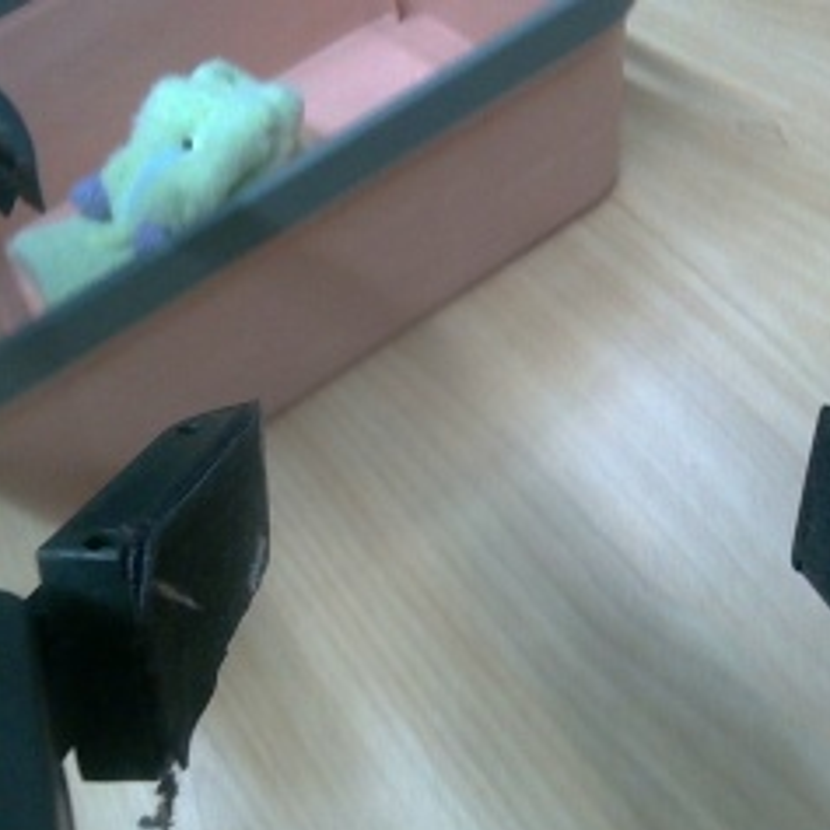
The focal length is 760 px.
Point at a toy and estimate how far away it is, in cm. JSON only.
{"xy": [218, 117], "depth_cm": 26.8}
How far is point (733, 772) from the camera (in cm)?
18.1
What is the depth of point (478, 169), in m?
0.23
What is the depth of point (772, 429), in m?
0.22
